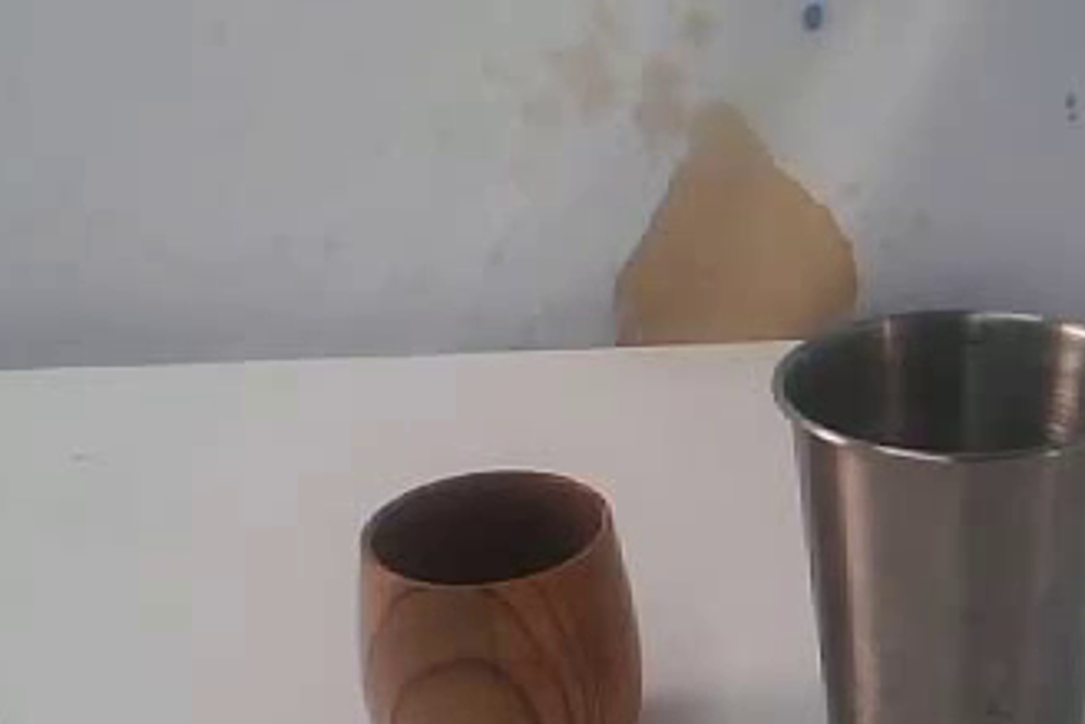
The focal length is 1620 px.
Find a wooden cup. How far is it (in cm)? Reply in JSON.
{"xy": [494, 593], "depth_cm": 37.8}
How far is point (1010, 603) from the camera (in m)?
0.356
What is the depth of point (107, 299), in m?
0.726
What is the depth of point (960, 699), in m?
0.369
